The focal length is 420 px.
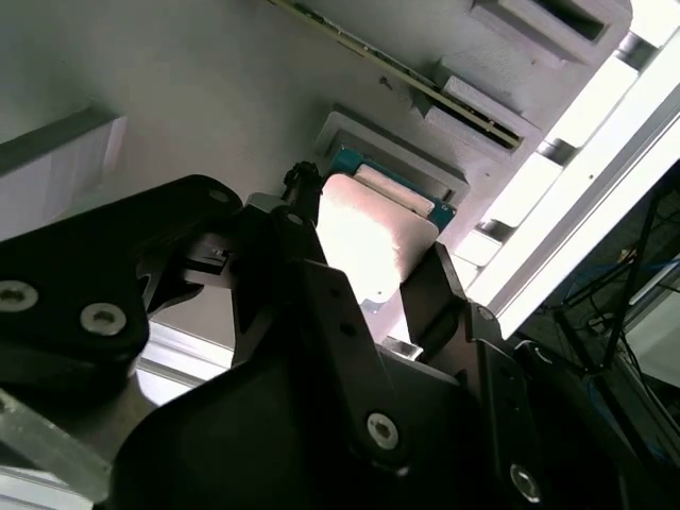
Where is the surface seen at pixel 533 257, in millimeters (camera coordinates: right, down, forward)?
(89, 3, 191)

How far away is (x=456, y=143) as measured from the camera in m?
0.157

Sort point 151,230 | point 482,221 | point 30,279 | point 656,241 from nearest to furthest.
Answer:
point 30,279 → point 151,230 → point 482,221 → point 656,241

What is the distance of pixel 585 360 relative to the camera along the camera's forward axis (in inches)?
36.41

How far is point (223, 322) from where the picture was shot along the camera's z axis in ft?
0.694

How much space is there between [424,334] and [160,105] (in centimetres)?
12.5

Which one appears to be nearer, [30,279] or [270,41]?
[30,279]

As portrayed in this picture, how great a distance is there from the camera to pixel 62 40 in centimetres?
14.5

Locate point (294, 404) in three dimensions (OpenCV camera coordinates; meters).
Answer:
(-0.007, 0.026, 0.071)

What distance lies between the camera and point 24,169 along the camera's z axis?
0.378 feet

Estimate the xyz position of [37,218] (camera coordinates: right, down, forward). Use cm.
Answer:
(-9.6, -1.1, 13.3)

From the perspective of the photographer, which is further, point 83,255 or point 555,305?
point 555,305

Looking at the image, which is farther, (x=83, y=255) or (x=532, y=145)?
(x=532, y=145)

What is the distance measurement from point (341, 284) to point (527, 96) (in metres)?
0.106

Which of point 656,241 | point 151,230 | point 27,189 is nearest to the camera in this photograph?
point 151,230

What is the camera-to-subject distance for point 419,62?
0.144 meters

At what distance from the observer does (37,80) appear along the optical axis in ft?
0.503

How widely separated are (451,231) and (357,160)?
62 millimetres

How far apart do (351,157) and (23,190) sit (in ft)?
0.316

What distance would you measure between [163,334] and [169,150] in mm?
108

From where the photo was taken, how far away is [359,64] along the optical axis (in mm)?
145

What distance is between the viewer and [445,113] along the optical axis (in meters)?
0.130
